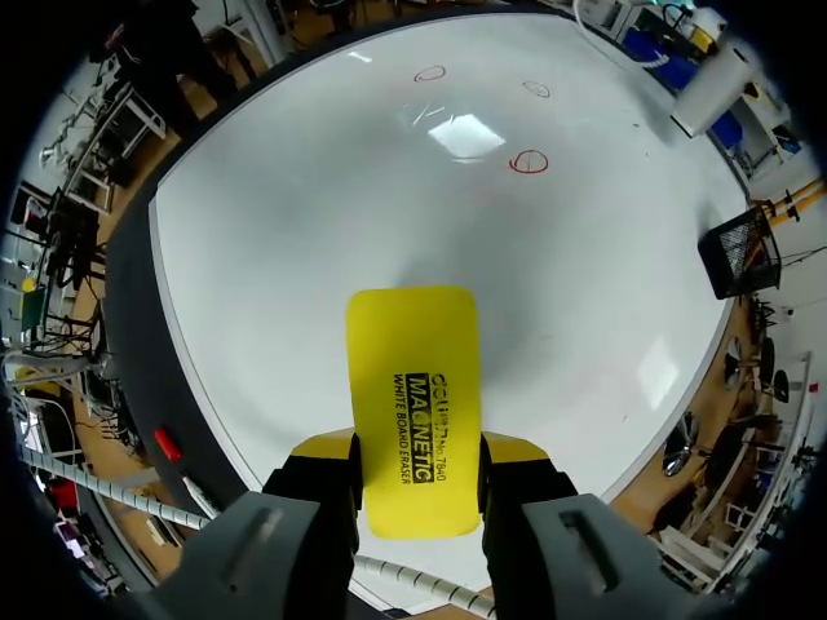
In the real world, how wide is the eraser seen at 414,401 (centimeters)? -> I'd put it at 4.4 cm.
